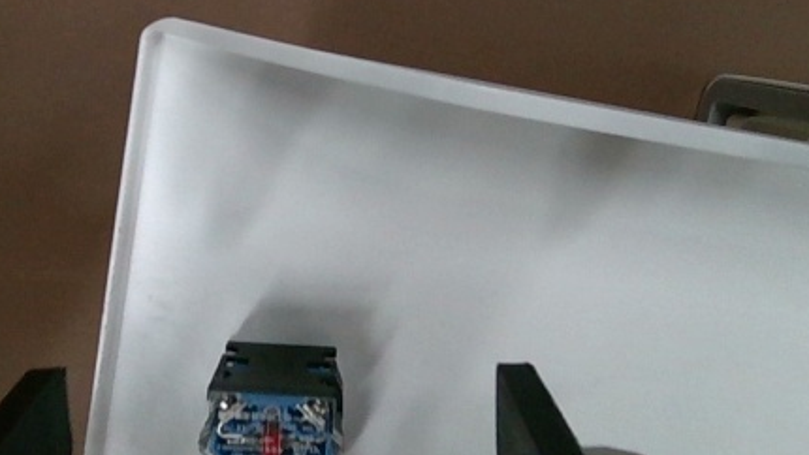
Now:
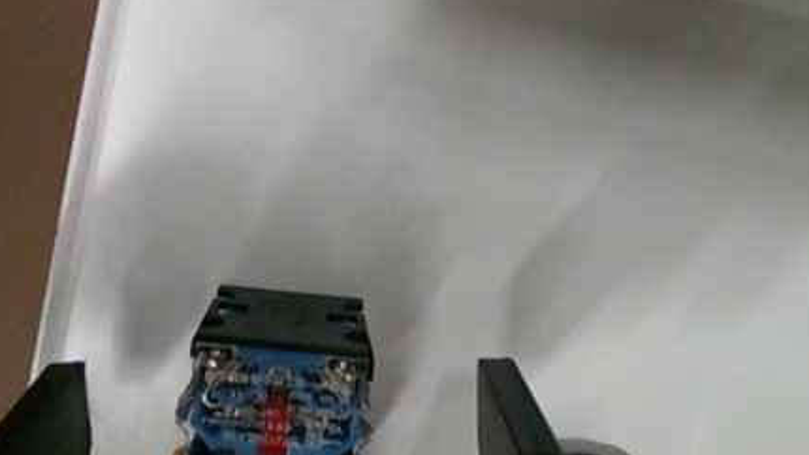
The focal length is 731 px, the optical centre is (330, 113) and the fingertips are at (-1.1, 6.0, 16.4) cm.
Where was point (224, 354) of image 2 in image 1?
[231, 398]
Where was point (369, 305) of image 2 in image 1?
[340, 352]
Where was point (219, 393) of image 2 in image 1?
[229, 427]
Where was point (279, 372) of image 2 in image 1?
[272, 410]
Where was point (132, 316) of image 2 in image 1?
[163, 372]
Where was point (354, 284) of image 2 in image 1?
[329, 337]
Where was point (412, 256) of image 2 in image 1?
[372, 316]
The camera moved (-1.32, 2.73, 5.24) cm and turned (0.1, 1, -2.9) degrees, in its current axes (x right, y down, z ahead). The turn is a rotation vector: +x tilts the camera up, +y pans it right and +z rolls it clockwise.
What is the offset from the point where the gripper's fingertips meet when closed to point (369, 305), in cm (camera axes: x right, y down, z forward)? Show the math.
Match in image 1: (340, 352)
Lens distortion: small
Corrected for the turn = (340, 352) rotated by (-0.1, -1, 2.9) degrees = (315, 353)
Parallax in x = 315 - 369 = -54 px
Pixels from centre = 315 - 330 = -15 px
Depth = (focal length * move right - pixels from centre * move ahead) / parallax = (731 * (-1.32) - (-15) * 5.24) / (-54) = (-964.92 - (-78.6)) / (-54) = -886.32 / (-54) = 16.4 cm
Right of the camera = (x - centre x) * depth / focal length = (369 - 330) * 16.4 / 731 = 0.9 cm
Down from the camera = (y - centre y) * depth / focal length = (305 - 113) * 16.4 / 731 = 4.3 cm
Offset = (right, down, depth) - fingertips = (0.9, 4.3, 16.4) - (-1.1, 6.0, 16.4) = (2.0, -1.7, 0.0) cm
Between the fingers? maybe
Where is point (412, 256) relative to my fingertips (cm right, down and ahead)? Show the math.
Match in image 1: (372, 316)
Lens distortion: small
Corrected for the turn = (372, 316) rotated by (-0.1, -1, 2.9) degrees = (349, 319)
Parallax in x = 349 - 412 = -63 px
Pixels from centre = 349 - 330 = 19 px
Depth = (focal length * move right - pixels from centre * move ahead) / parallax = (731 * (-1.32) - 19 * 5.24) / (-63) = (-964.92 - 99.56) / (-63) = -1064.48 / (-63) = 16.9 cm
Right of the camera = (x - centre x) * depth / focal length = (412 - 330) * 16.9 / 731 = 1.9 cm
Down from the camera = (y - centre y) * depth / focal length = (256 - 113) * 16.9 / 731 = 3.3 cm
Offset = (right, down, depth) - fingertips = (1.9, 3.3, 16.9) - (-1.1, 6.0, 16.4) = (3.0, -2.7, 0.5) cm
Between the fingers? no
